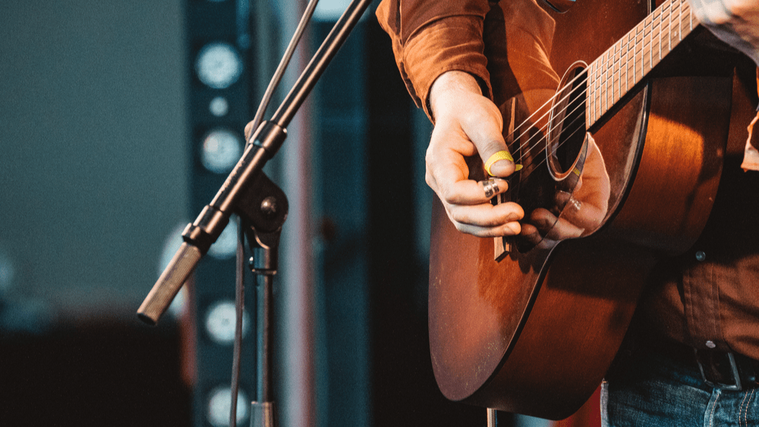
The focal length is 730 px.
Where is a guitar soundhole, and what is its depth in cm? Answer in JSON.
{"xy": [567, 124], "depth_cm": 62.0}
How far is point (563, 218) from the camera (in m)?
0.595
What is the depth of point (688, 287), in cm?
55.7
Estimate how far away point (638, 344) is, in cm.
63.4
